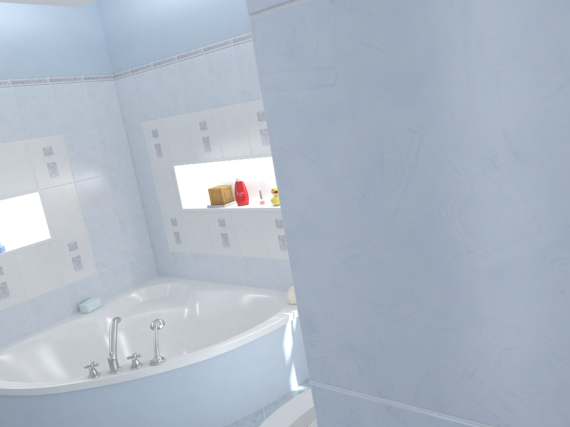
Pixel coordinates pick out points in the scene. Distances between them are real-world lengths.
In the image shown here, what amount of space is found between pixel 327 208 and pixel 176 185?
10.7 ft

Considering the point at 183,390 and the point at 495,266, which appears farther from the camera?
the point at 183,390

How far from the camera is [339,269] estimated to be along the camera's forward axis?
416 millimetres

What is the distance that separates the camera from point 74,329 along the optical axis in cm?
328

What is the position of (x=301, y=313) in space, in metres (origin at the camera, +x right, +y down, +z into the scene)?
(0.02, 0.09, 0.45)

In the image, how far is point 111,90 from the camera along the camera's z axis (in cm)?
366

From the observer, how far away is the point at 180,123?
338cm

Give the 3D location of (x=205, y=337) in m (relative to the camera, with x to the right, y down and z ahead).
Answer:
(-0.54, 0.85, 3.36)

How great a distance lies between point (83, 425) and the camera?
2495mm

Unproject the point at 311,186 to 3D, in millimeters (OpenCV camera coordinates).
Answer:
(22, -22, 411)

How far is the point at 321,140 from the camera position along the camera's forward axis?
39 cm

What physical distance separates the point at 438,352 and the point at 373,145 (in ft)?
0.55

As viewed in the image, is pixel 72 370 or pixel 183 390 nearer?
pixel 183 390

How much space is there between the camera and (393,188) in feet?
1.20

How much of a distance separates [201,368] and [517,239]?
95.7 inches

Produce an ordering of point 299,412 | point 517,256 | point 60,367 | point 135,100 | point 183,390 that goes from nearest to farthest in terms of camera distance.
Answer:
point 517,256, point 299,412, point 183,390, point 60,367, point 135,100

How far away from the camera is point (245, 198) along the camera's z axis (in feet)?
10.8

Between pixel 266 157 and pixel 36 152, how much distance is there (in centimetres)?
151

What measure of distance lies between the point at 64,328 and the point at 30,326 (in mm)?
207

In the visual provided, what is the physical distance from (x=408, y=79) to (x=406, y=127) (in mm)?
33

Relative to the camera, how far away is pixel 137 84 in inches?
139

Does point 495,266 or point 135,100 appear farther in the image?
point 135,100

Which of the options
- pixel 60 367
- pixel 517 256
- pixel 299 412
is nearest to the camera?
pixel 517 256
